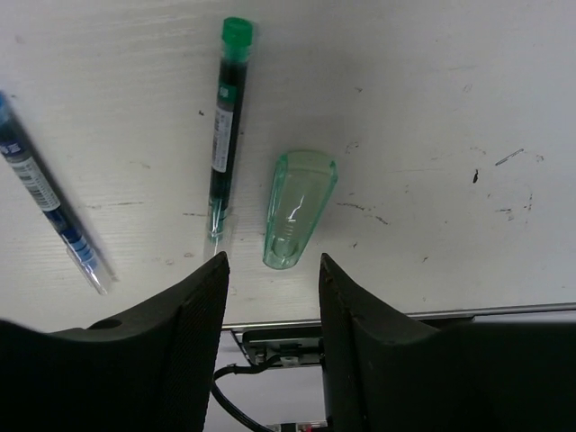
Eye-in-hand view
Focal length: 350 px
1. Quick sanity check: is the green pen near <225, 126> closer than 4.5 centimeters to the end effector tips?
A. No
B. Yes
A
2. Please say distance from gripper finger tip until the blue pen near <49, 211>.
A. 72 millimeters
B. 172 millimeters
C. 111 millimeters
C
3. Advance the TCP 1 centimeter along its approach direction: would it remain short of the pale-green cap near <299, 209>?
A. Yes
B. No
A
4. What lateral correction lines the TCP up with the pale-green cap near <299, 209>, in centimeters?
Right: 1.1 centimeters
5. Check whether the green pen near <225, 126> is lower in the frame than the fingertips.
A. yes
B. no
B
